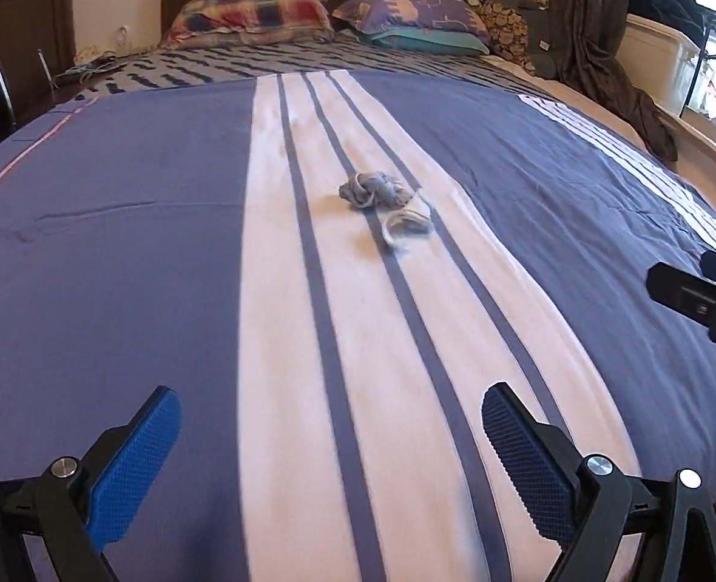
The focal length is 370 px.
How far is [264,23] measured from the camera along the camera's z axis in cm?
111.5

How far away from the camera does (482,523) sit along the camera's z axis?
0.433ft

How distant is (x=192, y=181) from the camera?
1.061 feet

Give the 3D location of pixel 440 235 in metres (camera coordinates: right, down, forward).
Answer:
(0.064, -0.043, 0.283)

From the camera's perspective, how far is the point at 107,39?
1243 mm

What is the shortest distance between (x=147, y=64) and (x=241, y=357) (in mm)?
1262

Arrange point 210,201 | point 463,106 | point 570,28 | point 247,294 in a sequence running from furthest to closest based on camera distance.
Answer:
point 570,28 > point 463,106 > point 210,201 > point 247,294

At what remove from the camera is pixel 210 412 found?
0.528 ft

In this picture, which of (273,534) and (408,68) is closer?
(273,534)

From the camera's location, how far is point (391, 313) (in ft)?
0.719

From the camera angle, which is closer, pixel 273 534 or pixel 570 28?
pixel 273 534

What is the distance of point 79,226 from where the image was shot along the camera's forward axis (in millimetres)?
258

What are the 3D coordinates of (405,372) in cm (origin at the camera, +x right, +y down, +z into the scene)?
(2.4, 4.2, 18.8)

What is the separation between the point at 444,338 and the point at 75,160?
48.1cm

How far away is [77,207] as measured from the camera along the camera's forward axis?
0.920ft

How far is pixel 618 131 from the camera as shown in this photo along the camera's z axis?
83.4cm

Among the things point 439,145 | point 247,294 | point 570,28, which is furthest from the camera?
point 570,28

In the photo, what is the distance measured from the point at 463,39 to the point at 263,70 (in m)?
1.000

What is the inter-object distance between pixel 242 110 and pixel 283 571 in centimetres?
56.1

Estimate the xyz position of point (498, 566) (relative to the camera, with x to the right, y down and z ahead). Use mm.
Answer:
(62, 117, 119)

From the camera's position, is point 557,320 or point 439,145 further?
point 439,145

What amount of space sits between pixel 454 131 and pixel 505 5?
1.431 meters

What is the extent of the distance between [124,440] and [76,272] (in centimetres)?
21.6
